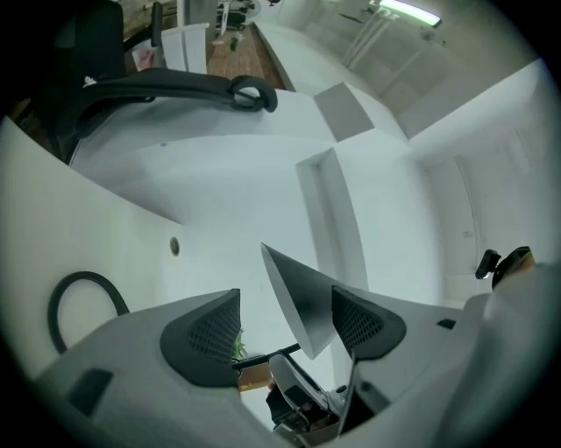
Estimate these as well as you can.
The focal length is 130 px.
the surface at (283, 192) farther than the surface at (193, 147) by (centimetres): 23.2
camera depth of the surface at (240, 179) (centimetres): 56.6
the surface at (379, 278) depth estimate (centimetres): 52.0
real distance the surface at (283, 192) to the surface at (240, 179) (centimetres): 20.7
